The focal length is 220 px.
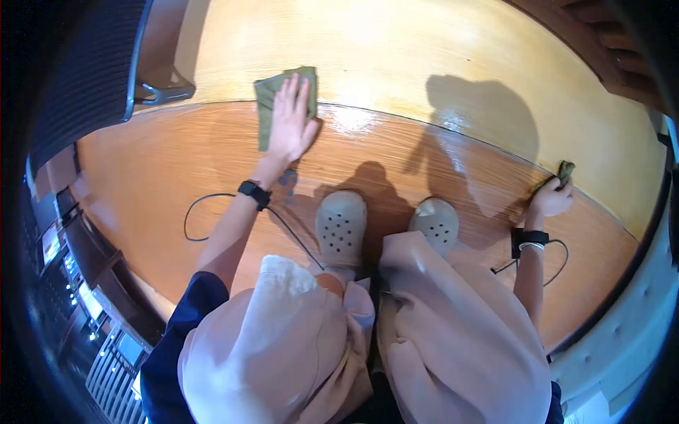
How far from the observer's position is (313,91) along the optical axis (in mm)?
333

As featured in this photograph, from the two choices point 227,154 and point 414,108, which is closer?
point 414,108

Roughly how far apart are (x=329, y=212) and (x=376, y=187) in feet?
0.338

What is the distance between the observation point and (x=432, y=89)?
0.311 metres

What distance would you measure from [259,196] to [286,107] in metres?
0.163

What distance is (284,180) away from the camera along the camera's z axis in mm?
442

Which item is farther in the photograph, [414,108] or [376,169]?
[376,169]

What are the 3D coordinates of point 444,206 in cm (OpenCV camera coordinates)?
(16.7, -2.2, 38.1)

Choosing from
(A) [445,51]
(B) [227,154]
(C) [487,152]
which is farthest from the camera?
(B) [227,154]

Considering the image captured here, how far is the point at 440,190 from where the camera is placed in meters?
0.402

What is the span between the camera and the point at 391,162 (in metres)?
0.393

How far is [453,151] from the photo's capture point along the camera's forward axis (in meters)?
0.361

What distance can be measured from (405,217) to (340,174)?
0.158 m

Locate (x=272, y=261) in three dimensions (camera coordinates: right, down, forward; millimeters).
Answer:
(-63, 32, 157)

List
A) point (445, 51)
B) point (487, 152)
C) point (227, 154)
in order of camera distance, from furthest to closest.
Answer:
point (227, 154) → point (487, 152) → point (445, 51)

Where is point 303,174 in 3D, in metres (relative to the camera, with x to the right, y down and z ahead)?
(-0.105, -0.090, 0.429)

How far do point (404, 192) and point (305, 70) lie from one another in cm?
30.0

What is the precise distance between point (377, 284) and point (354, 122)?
32.8 centimetres

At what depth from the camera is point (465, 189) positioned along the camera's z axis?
39.3 centimetres

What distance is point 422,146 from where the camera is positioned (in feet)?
1.204

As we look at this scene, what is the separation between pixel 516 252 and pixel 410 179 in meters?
0.301

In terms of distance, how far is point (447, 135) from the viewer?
1.150 ft
